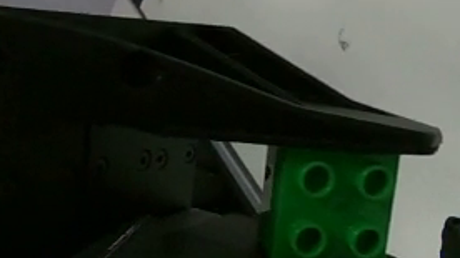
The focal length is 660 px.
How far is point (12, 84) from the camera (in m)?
0.130
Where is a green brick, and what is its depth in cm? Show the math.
Location: (329, 200)
Opposite edges: (267, 204), (390, 212)
Size in the image = √((390 − 267)² + (212 − 204)²) = 123 px
Actual size ≈ 3.3 cm
Depth = focal length × actual size ÷ size in the image = 660 × 3.3 ÷ 123 = 17.7 cm
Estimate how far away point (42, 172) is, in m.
0.157
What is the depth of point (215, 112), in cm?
15.3
